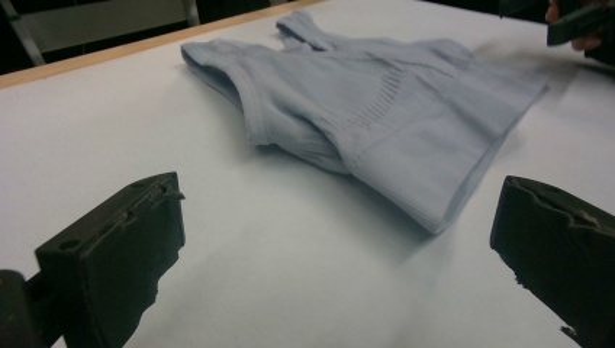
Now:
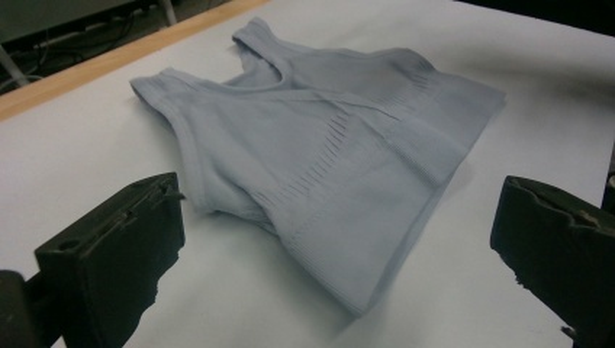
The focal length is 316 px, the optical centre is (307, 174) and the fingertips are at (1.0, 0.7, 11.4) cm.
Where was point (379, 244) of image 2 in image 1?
[442, 178]
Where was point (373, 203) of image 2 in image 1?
[432, 146]
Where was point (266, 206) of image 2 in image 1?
[328, 130]
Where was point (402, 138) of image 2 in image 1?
[457, 93]
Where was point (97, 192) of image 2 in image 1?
[144, 132]
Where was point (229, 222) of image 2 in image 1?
[282, 160]
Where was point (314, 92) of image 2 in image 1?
[366, 52]
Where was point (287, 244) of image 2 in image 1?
[352, 162]
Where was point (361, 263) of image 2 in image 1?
[428, 187]
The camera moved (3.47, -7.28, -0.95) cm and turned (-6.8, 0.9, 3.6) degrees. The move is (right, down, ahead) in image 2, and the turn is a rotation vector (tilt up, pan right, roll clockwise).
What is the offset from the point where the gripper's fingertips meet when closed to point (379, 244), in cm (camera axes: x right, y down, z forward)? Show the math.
Match in image 1: (442, 178)
Lens distortion: small
Corrected for the turn = (442, 178) rotated by (6.8, -0.9, -3.6) degrees = (436, 132)
Disparity in y = 132 − 244 = -112 px
Pixels from centre = 132 − 174 = -42 px
Depth = (focal length × move down − pixels from centre × move ahead) / disparity = (316 × (-7.28) − (-42) × (-0.95)) / (-112) = (-2300.48 − 39.9) / (-112) = -2340.38 / (-112) = 20.9 cm
Right of the camera = (x − centre x) × depth / focal length = (379 − 307) × 20.9 / 316 = 4.8 cm
Down from the camera = (y − centre y) × depth / focal length = (244 − 174) × 20.9 / 316 = 4.6 cm
From the fingertips = (right, down, depth) − fingertips = (4.8, 4.6, 20.9) − (1.0, 0.7, 11.4) = (3.8, 3.9, 9.5) cm
Between the fingers? no
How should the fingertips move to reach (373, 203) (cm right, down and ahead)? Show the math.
Match in image 1: (432, 146)
Lens distortion: small
Corrected for the turn = (432, 146) rotated by (6.8, -0.9, -3.6) degrees = (425, 100)
Disparity in y = 100 − 203 = -103 px
Pixels from centre = 100 − 174 = -74 px
Depth = (focal length × move down − pixels from centre × move ahead) / disparity = (316 × (-7.28) − (-74) × (-0.95)) / (-103) = (-2300.48 − 70.3) / (-103) = -2370.78 / (-103) = 23.0 cm
Right of the camera = (x − centre x) × depth / focal length = (373 − 307) × 23.0 / 316 = 4.8 cm
Down from the camera = (y − centre y) × depth / focal length = (203 − 174) × 23.0 / 316 = 2.1 cm
From the fingertips = (right, down, depth) − fingertips = (4.8, 2.1, 23.0) − (1.0, 0.7, 11.4) = (3.8, 1.4, 11.6) cm
Between the fingers? no
